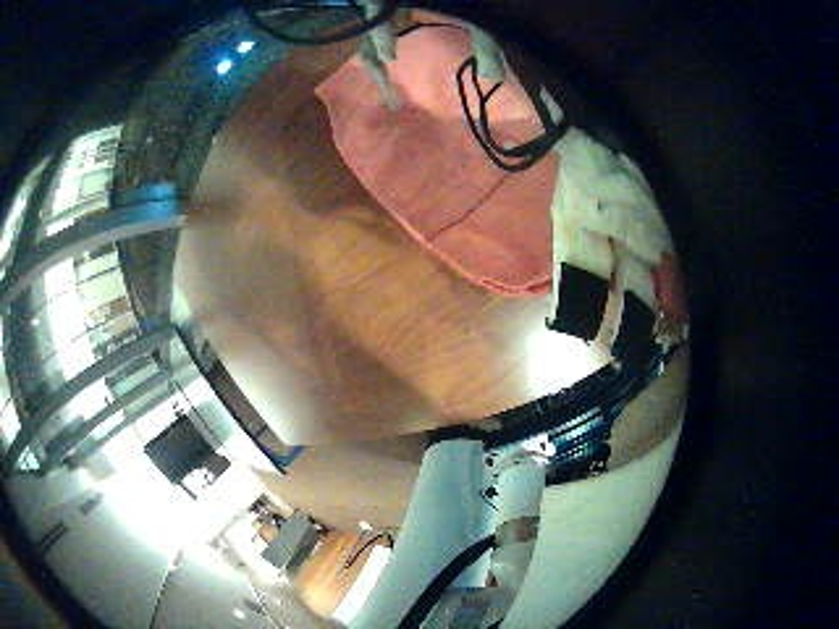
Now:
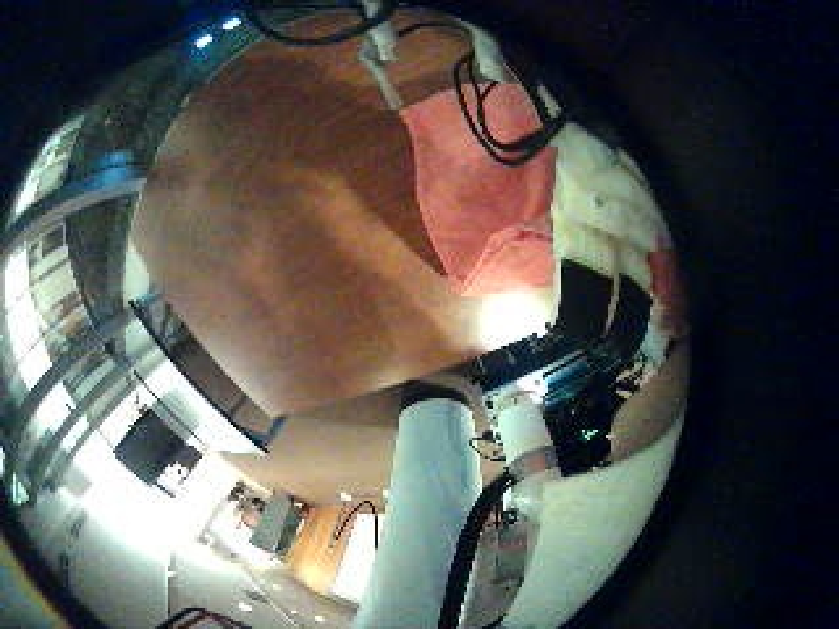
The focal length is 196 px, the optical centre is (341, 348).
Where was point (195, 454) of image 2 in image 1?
[223, 463]
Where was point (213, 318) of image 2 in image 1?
[240, 357]
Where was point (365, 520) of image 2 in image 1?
[381, 552]
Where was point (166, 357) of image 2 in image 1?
[201, 375]
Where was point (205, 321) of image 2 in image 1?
[234, 358]
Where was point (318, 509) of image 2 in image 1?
[336, 535]
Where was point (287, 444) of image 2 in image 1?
[312, 466]
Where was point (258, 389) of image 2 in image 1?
[275, 419]
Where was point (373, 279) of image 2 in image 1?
[360, 346]
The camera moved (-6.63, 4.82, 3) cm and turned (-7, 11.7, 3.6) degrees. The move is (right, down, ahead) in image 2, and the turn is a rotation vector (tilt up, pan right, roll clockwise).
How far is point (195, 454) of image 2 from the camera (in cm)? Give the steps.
In image 1: (223, 463)
Lens distortion: too large to triangulate
Depth by eye ≈ 411.6 cm
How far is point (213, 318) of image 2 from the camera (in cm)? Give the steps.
In image 1: (240, 357)
Lens distortion: too large to triangulate
Depth by eye ≈ 33.9 cm
